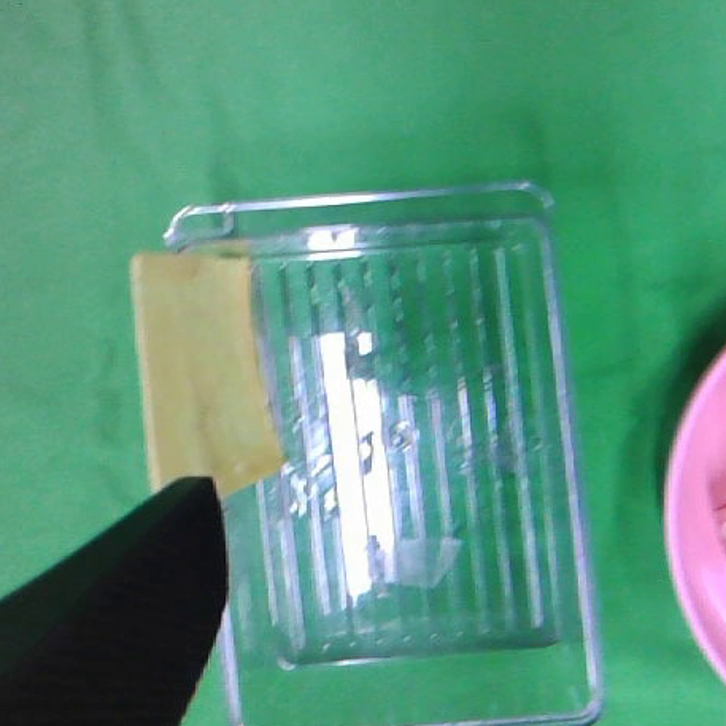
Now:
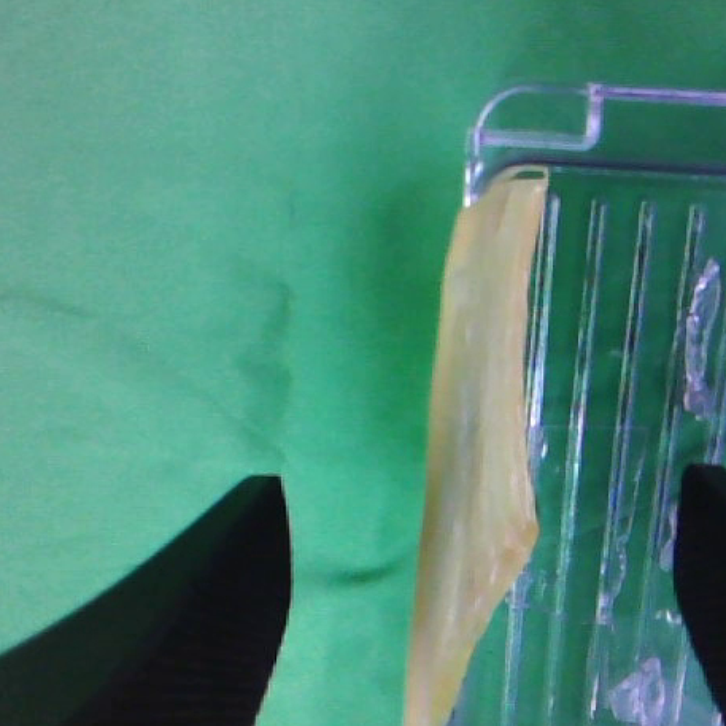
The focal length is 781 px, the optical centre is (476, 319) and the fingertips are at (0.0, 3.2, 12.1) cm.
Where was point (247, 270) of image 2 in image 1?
[85, 335]
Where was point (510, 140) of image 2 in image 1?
[186, 235]
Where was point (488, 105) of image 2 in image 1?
[174, 219]
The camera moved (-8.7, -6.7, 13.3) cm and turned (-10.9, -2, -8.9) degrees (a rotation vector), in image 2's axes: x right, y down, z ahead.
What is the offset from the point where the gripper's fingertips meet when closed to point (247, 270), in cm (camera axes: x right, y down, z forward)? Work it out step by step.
In image 1: (85, 335)
Lens distortion: small
Without the rotation = (85, 335) rotated by (10.9, 2, 8.9) degrees = (124, 127)
Disparity in y = 127 − 270 = -143 px
Pixels from centre = 127 − 319 = -192 px
Depth = (focal length × move down − pixels from centre × move ahead) ÷ disparity = (781 × (-6.7) − (-192) × 13.3) ÷ (-143) = (-5232.7 − (-2553.6)) ÷ (-143) = -2679.1 ÷ (-143) = 18.7 cm
Right of the camera = (x − centre x) × depth ÷ focal length = (247 − 476) × 18.7 ÷ 781 = -5.5 cm
Down from the camera = (y − centre y) × depth ÷ focal length = (270 − 319) × 18.7 ÷ 781 = -1.2 cm
Offset = (right, down, depth) − fingertips = (-5.5, -1.2, 18.7) − (0.0, 3.2, 12.1) = (-5.5, -4.4, 6.6) cm
Between the fingers? no
